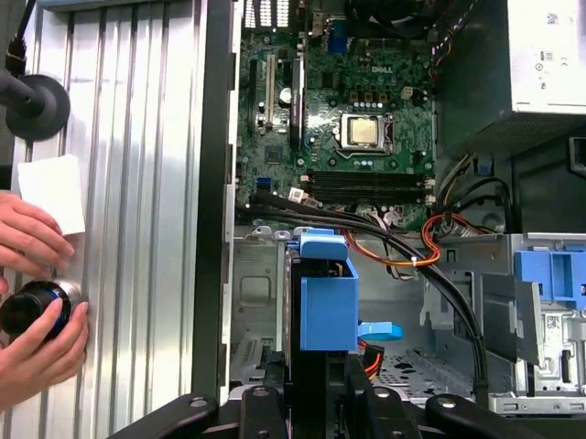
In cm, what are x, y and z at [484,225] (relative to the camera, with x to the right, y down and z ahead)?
(23.9, 0.2, 44.9)

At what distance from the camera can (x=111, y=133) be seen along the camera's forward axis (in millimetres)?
447

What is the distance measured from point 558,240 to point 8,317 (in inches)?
20.79

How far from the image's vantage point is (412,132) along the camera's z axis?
44.7cm

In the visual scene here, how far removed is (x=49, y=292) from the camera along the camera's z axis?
0.40 metres

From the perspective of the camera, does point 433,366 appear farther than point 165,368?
No

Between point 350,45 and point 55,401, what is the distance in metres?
0.55

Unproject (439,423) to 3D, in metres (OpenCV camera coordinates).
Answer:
(0.041, 0.056, 0.099)

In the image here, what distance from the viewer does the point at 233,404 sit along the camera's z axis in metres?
0.11

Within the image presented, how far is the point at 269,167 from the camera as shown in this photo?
0.43m

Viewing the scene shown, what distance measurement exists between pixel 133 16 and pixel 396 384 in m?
0.53

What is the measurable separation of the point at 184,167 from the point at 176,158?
16 mm

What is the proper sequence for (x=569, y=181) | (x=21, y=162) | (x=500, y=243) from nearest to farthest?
(x=500, y=243)
(x=569, y=181)
(x=21, y=162)

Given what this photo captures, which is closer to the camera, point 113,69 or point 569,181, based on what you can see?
point 569,181

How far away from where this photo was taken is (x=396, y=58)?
45.3 cm

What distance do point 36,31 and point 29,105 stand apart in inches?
4.39

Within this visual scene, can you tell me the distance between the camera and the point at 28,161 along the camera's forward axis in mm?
440

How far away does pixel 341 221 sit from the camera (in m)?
0.36

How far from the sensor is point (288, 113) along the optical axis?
0.44m

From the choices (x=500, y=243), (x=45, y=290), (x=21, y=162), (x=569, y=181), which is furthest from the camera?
(x=21, y=162)

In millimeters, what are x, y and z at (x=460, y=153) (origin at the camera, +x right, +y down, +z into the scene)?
(199, -85, 430)

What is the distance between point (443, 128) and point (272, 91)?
0.699ft

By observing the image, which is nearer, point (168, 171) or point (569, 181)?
point (569, 181)
